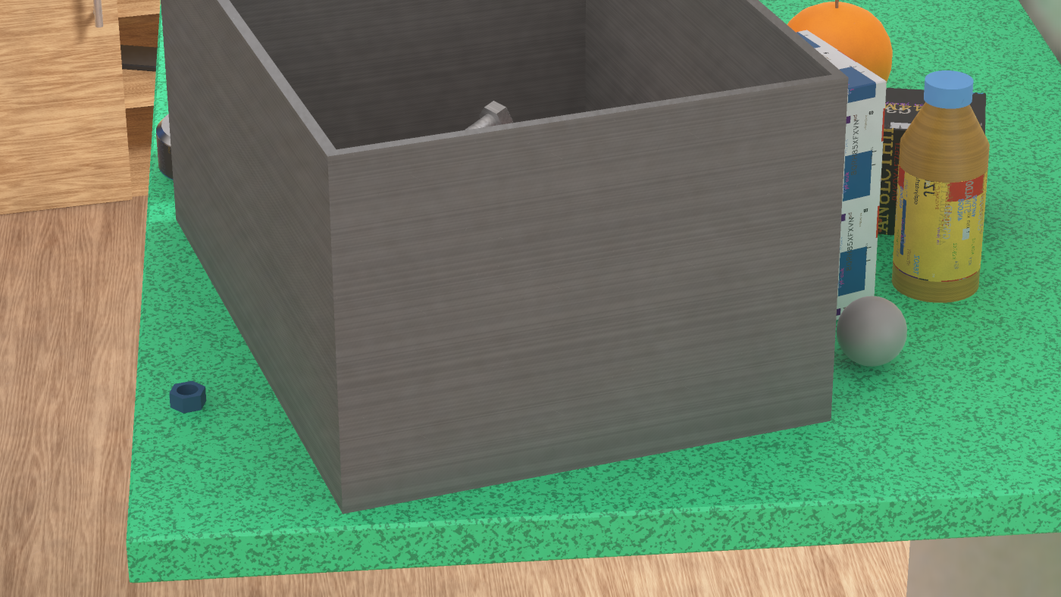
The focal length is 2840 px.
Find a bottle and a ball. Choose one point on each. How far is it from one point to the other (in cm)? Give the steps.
Bottle: pixel (941, 195), depth ≈ 177.2 cm
Ball: pixel (871, 331), depth ≈ 170.7 cm
Gap in the image plane ≈ 9.9 cm
Depth gap = 177.2 - 170.7 = 6.5 cm
Straight-line distance = √(gap in the image plane² + depth gap²) = √(9.9² + 6.5²) = 11.8 cm
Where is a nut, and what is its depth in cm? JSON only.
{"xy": [187, 397], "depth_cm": 168.3}
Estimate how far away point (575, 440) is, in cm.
161.8
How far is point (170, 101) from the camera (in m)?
1.869
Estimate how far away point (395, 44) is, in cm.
191.1
